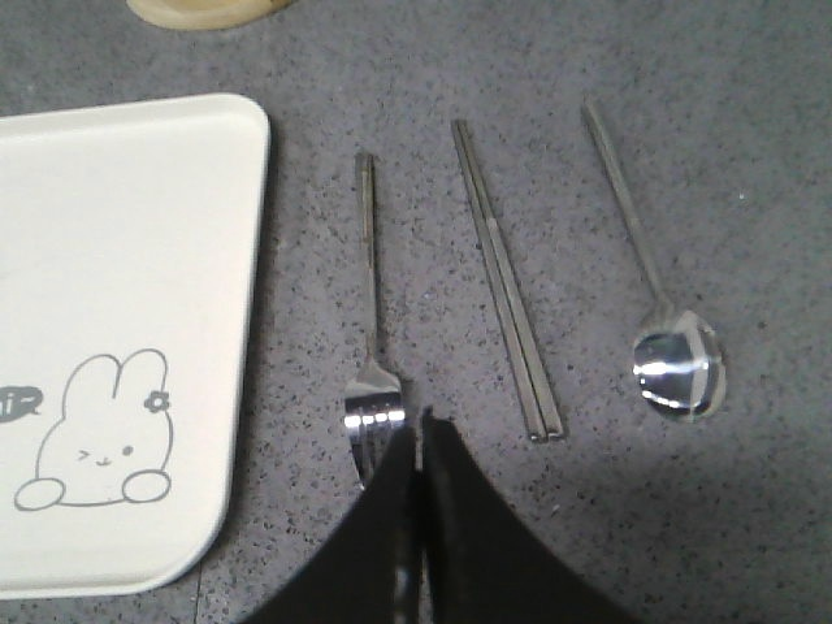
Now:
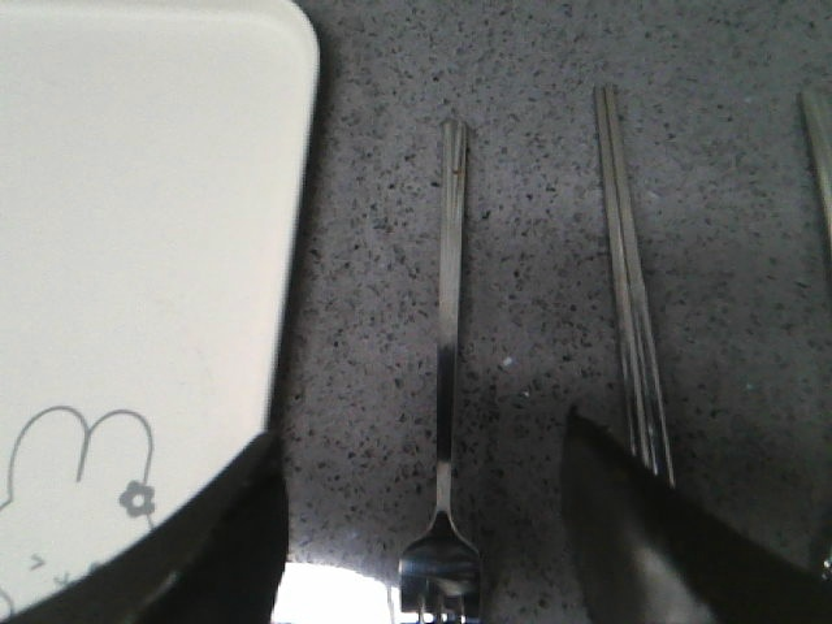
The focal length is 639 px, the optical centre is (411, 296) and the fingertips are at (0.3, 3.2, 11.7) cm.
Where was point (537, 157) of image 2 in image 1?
[419, 164]
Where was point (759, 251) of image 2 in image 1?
[569, 192]
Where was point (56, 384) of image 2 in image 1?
[95, 342]
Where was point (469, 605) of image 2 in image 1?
[395, 410]
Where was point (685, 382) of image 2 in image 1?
[531, 272]
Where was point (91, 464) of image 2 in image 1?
[123, 386]
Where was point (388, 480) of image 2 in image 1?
[336, 362]
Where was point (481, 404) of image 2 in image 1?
[396, 307]
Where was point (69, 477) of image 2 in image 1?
[107, 397]
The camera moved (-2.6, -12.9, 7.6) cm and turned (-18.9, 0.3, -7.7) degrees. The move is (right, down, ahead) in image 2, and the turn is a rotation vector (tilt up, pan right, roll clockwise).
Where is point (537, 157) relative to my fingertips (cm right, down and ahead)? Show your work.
Same point in image 1: (419, 164)
Lens distortion: small
Without the rotation = (419, 164) rotated by (18.9, -0.3, 7.7) degrees = (452, -78)
Disparity in y = -78 - 157 = -235 px
Pixels from centre = -78 - 296 = -374 px
Depth = (focal length * move down - pixels from centre * move ahead) / disparity = (639 * (-12.9) - (-374) * 7.6) / (-235) = (-8243.1 - (-2842.4)) / (-235) = -5400.7 / (-235) = 23.0 cm
Right of the camera = (x - centre x) * depth / focal length = (537 - 411) * 23.0 / 639 = 4.5 cm
Down from the camera = (y - centre y) * depth / focal length = (157 - 296) * 23.0 / 639 = -5.0 cm
Offset = (right, down, depth) - fingertips = (4.5, -5.0, 23.0) - (0.3, 3.2, 11.7) = (4.2, -8.2, 11.3) cm
Between the fingers? no
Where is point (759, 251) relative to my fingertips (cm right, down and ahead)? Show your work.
Same point in image 1: (569, 192)
Lens distortion: small
Without the rotation = (569, 192) rotated by (18.9, -0.3, 7.7) degrees = (612, -19)
Disparity in y = -19 - 251 = -270 px
Pixels from centre = -19 - 296 = -315 px
Depth = (focal length * move down - pixels from centre * move ahead) / disparity = (639 * (-12.9) - (-315) * 7.6) / (-270) = (-8243.1 - (-2394)) / (-270) = -5849.1 / (-270) = 21.7 cm
Right of the camera = (x - centre x) * depth / focal length = (759 - 411) * 21.7 / 639 = 11.8 cm
Down from the camera = (y - centre y) * depth / focal length = (251 - 296) * 21.7 / 639 = -1.5 cm
Offset = (right, down, depth) - fingertips = (11.8, -1.5, 21.7) - (0.3, 3.2, 11.7) = (11.5, -4.7, 10.0) cm
Between the fingers? no
